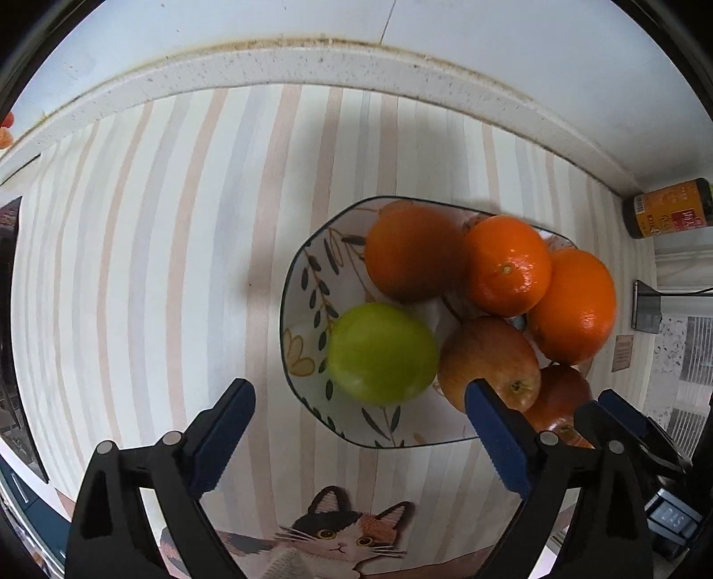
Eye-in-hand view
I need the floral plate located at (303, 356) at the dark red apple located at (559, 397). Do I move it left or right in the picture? right
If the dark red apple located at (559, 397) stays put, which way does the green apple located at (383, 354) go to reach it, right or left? right
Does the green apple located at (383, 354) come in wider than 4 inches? no
